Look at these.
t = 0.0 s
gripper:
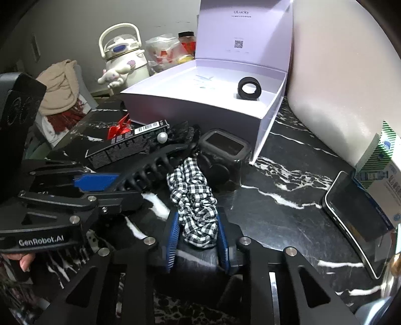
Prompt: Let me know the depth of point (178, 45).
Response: 331 mm

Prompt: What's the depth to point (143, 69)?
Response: 275 mm

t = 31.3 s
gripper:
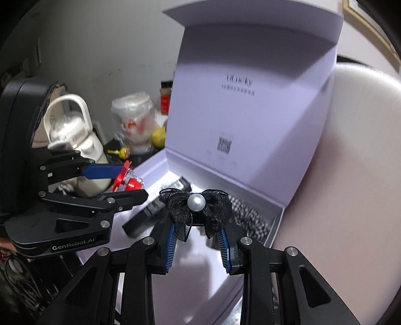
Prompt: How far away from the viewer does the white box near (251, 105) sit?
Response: 166 mm

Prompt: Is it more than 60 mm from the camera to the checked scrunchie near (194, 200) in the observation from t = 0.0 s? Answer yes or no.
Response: yes

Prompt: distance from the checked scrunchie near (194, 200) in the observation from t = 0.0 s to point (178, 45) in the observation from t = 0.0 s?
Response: 441 mm

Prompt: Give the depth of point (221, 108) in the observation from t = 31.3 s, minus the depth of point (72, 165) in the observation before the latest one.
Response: 61 mm

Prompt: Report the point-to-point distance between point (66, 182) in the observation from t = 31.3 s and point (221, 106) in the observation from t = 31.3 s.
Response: 274 mm

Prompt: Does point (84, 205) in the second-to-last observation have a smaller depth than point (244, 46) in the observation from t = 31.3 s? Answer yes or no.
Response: yes

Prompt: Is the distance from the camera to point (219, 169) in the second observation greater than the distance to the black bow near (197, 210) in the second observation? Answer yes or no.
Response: yes

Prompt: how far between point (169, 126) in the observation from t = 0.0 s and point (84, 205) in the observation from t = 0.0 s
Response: 151 mm

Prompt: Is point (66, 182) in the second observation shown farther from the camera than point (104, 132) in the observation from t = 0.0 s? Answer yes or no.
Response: no

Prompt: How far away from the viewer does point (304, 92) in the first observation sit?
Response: 183 mm

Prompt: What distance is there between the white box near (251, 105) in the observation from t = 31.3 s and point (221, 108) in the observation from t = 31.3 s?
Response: 41 mm

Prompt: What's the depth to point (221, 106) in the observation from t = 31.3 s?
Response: 188 mm

